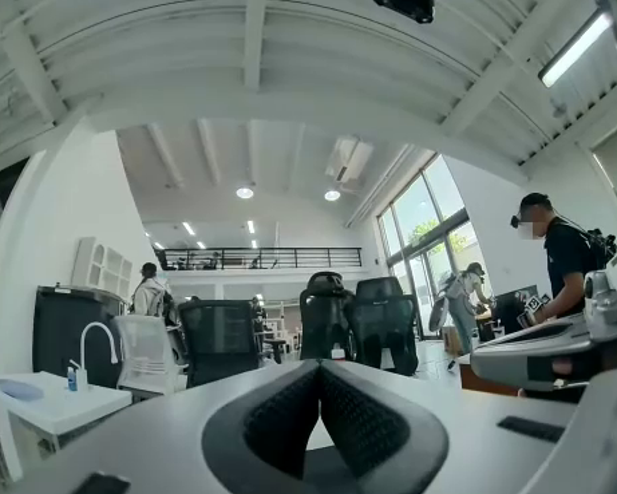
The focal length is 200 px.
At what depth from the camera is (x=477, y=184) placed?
9.670ft

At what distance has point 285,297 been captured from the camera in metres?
6.070

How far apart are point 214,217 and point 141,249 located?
319.1 cm

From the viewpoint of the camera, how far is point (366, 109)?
4.976ft

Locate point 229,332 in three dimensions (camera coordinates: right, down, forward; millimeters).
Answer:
(-473, 505, 1102)

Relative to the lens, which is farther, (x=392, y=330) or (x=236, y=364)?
(x=392, y=330)

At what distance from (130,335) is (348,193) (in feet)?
21.851

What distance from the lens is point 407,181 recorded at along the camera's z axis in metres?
4.948

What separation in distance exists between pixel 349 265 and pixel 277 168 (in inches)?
150.27

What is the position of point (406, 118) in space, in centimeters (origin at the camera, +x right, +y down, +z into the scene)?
(89.3, -120.7, 160.8)

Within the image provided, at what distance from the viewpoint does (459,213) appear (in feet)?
11.596

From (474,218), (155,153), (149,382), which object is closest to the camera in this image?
(149,382)

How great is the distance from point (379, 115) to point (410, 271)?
4.392 m

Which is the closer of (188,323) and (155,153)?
(188,323)

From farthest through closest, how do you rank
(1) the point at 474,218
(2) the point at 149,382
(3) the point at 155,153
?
(3) the point at 155,153 → (1) the point at 474,218 → (2) the point at 149,382

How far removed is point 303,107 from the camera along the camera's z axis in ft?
4.581

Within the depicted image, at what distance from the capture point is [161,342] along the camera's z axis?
101.9 cm

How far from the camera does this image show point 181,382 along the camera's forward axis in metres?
0.991

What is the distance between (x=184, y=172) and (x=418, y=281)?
7697 millimetres

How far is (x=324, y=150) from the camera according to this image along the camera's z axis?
5245 millimetres

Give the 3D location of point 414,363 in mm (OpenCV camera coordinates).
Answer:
(759, 833, 1219)

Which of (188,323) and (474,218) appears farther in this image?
(474,218)

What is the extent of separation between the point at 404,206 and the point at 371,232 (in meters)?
1.349
